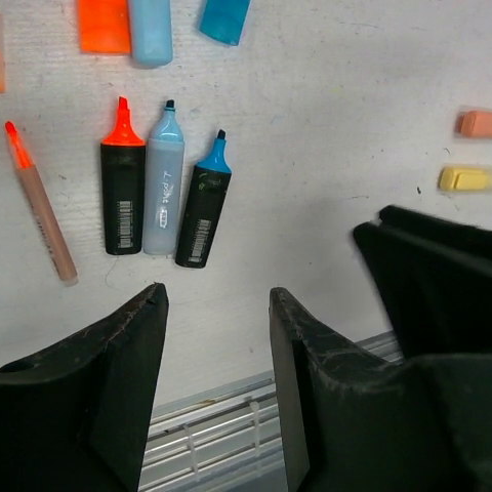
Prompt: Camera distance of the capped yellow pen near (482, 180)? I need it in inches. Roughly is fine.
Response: 15 inches

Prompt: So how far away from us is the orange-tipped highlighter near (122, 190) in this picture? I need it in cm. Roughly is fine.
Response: 25 centimetres

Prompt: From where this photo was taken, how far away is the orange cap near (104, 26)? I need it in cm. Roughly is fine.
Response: 22 centimetres

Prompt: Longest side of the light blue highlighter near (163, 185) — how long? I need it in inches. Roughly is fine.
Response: 4 inches

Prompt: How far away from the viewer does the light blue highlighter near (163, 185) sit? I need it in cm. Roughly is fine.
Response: 26 centimetres

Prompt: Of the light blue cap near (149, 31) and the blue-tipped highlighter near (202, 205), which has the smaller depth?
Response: the light blue cap

